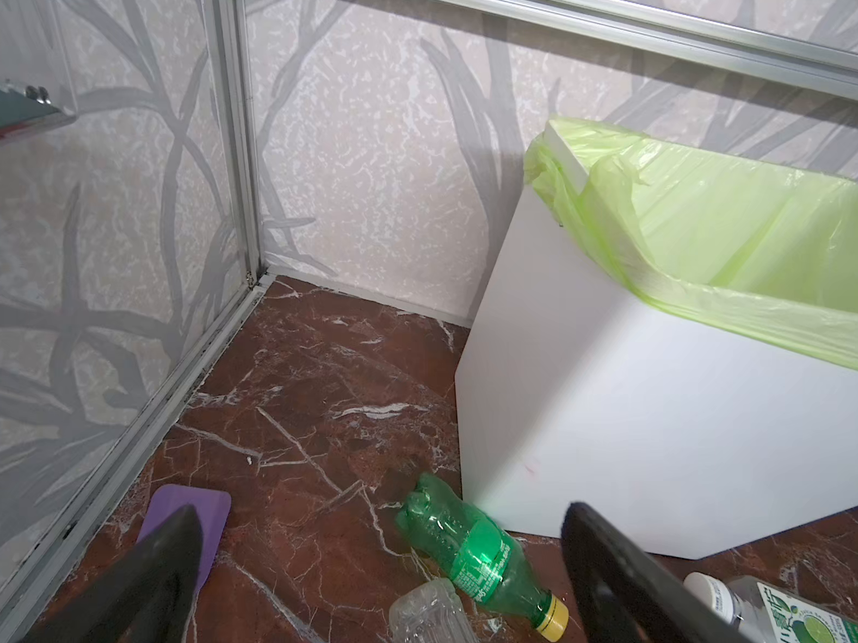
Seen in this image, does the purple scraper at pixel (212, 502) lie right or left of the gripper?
Left.
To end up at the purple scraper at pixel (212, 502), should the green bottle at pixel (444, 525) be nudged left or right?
Left.
